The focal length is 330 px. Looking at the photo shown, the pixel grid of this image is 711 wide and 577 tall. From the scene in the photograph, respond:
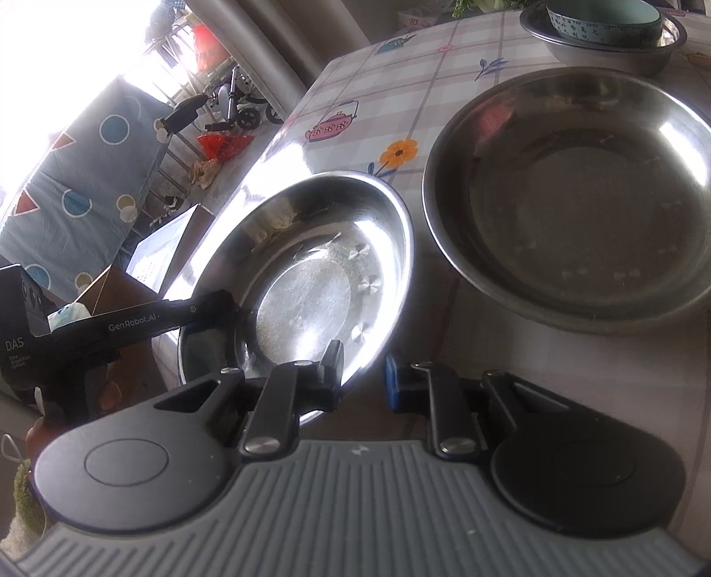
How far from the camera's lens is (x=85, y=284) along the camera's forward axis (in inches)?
61.23

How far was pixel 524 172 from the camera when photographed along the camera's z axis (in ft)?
0.63

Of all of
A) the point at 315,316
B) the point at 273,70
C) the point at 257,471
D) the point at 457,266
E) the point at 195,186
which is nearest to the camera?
the point at 257,471

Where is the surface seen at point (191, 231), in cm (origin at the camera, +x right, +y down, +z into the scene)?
(-38.1, -8.5, 68.1)

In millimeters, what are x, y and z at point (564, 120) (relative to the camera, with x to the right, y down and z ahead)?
(143, -104, 183)

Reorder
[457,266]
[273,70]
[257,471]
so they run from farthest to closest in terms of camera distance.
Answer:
[273,70] > [457,266] > [257,471]

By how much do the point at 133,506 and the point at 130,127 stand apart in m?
2.43

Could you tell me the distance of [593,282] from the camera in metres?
0.14

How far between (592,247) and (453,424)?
0.457 ft

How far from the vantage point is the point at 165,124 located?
154.7 centimetres

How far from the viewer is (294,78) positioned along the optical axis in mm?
1405

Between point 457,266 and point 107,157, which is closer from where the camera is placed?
point 457,266

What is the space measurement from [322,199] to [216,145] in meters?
2.07

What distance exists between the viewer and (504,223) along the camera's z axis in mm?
180

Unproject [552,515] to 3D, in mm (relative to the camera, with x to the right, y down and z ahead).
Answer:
(30, 38, 34)

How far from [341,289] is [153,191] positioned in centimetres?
233.6

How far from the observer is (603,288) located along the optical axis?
0.13 meters

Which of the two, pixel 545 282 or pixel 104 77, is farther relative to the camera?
pixel 104 77

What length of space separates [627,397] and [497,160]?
0.16 metres

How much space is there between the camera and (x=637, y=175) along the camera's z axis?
0.14 metres

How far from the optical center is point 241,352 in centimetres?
18.5

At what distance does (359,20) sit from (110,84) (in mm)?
1664

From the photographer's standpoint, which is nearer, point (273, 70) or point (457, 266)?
point (457, 266)
